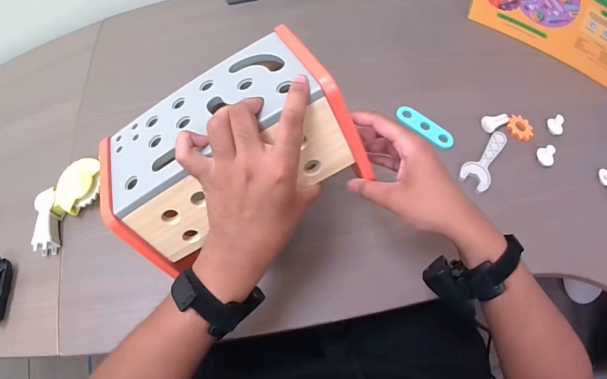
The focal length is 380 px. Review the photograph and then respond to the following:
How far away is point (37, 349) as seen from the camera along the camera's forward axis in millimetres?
407

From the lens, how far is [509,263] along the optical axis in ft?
1.02

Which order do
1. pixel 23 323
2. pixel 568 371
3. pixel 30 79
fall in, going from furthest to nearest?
pixel 30 79 > pixel 23 323 > pixel 568 371

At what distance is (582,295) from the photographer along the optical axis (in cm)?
110.1

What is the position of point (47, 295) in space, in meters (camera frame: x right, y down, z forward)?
(-0.375, 0.151, 0.449)

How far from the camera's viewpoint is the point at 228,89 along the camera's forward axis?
35.6 centimetres

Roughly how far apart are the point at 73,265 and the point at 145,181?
0.27 m

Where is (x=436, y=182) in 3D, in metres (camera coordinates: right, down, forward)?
(0.122, -0.008, 0.335)

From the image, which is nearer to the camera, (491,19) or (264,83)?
(264,83)

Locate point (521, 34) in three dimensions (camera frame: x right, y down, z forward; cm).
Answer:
(50.5, -36.0, 71.0)

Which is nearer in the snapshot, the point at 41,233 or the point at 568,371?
the point at 568,371

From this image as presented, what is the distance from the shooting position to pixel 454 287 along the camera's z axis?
1.189 feet

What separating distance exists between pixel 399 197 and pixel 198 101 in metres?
0.21

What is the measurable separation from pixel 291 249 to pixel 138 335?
8.97 inches

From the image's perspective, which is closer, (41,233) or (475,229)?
(475,229)

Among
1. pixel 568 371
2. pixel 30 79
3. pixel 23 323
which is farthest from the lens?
pixel 30 79

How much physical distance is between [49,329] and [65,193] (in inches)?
8.28

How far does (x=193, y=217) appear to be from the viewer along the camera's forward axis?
371mm

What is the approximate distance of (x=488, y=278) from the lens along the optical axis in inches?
12.47

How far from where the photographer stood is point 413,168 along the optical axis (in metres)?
0.34

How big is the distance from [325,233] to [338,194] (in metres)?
0.06

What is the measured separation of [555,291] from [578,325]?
19.6 centimetres

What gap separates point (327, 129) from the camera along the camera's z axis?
341 mm
